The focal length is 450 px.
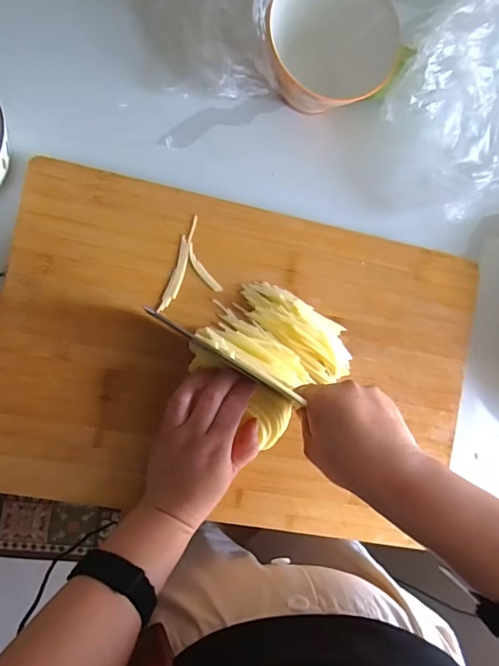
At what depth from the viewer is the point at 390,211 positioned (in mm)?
528

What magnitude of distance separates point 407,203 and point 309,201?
10.9cm

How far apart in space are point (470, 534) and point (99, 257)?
381 millimetres

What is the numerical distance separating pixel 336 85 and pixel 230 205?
173 millimetres

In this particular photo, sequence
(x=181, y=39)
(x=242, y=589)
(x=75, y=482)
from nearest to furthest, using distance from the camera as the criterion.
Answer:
(x=242, y=589)
(x=75, y=482)
(x=181, y=39)

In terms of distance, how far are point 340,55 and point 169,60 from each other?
17.2cm

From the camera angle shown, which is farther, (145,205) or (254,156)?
(254,156)

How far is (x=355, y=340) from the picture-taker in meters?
0.476

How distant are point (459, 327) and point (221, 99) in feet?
1.159

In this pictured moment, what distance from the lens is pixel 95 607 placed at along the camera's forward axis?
0.302m

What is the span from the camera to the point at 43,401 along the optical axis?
405 mm

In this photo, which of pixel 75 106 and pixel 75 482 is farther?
pixel 75 106

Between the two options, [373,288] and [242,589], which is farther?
[373,288]

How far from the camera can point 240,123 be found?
49.0 cm

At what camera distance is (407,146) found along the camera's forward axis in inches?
19.26

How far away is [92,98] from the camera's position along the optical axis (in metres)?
0.467

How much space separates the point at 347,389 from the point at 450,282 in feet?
0.727

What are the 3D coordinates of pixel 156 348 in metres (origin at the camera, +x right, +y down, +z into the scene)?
(-0.091, 0.016, 0.429)

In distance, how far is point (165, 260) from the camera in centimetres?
44.2

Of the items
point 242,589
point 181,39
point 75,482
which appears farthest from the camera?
point 181,39

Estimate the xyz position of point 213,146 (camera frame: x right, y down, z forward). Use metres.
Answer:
(-0.039, -0.201, 0.493)

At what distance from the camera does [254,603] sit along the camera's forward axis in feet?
1.149

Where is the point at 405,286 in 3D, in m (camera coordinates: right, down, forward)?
(0.166, -0.048, 0.488)
